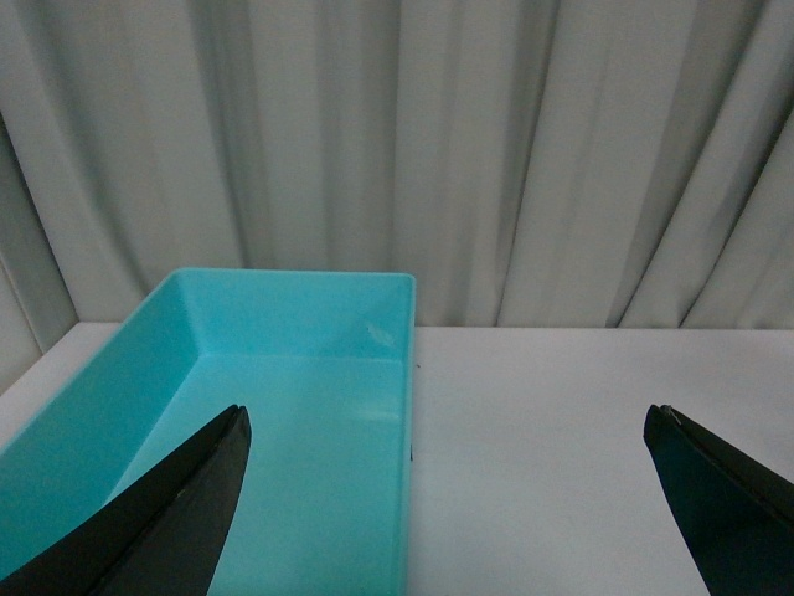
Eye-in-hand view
Is the empty turquoise plastic tray at pixel x=113, y=397 positioned to the left or right of the gripper in this frame? It may not be in the frame, in which case answer "not visible".
Left

